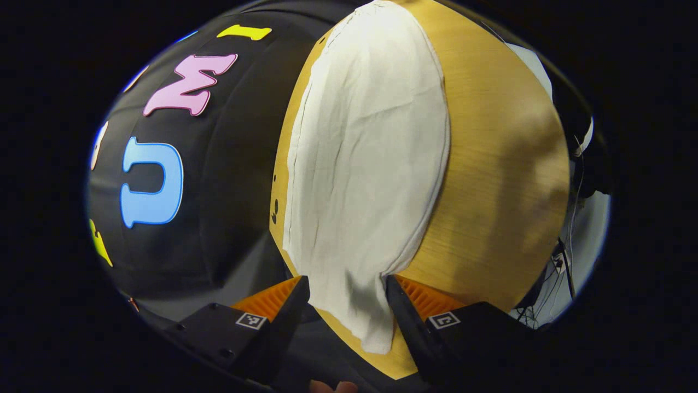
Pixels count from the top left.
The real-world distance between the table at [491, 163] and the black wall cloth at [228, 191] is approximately 668 millimeters.
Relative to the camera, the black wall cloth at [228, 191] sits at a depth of 511 millimeters.
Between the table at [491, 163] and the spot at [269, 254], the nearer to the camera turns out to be the table at [491, 163].
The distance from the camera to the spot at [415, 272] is 122 millimeters.
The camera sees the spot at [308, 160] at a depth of 305 millimeters.
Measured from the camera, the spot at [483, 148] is 83 millimeters away.
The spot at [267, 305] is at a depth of 81 millimeters.
